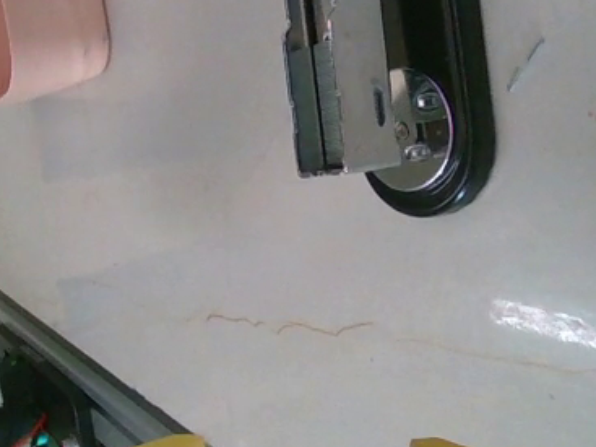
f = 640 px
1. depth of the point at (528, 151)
approx. 13.4cm
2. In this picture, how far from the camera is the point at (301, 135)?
approx. 13.5cm
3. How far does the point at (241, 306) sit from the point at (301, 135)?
approx. 11.6cm
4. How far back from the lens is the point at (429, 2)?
approx. 14.0cm
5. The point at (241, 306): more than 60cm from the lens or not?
no
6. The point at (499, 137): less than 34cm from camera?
yes
